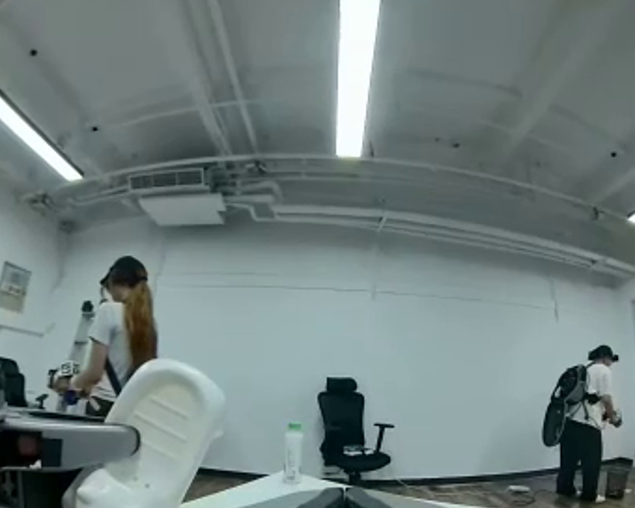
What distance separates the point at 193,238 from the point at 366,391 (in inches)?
106.09

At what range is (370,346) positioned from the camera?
2795 millimetres

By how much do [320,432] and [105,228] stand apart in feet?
12.63

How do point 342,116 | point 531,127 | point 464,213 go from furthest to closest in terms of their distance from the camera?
point 464,213 → point 531,127 → point 342,116

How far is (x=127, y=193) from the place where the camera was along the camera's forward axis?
119.95 inches

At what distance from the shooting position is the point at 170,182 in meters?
2.78

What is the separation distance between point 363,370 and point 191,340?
6.230ft

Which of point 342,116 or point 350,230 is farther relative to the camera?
point 350,230

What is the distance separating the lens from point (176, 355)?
9.212 ft

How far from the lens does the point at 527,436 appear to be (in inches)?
89.36

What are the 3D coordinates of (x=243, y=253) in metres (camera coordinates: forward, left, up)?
(3.291, 0.844, 0.029)

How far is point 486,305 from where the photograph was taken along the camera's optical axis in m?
2.97

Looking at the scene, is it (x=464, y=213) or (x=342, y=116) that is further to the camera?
(x=464, y=213)

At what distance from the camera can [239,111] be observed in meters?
2.75

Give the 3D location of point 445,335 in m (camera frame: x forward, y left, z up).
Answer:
(2.828, -1.420, -0.844)

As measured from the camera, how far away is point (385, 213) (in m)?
2.79

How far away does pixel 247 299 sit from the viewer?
304.6 centimetres

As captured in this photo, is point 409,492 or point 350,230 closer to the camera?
point 409,492

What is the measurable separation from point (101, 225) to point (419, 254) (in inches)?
166.17

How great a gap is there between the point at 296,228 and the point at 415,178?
1.45 meters

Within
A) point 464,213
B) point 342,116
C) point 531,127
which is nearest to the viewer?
point 342,116

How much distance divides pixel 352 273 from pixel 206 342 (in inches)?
69.57

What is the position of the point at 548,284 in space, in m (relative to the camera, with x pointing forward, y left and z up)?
(3.099, -3.061, -0.215)
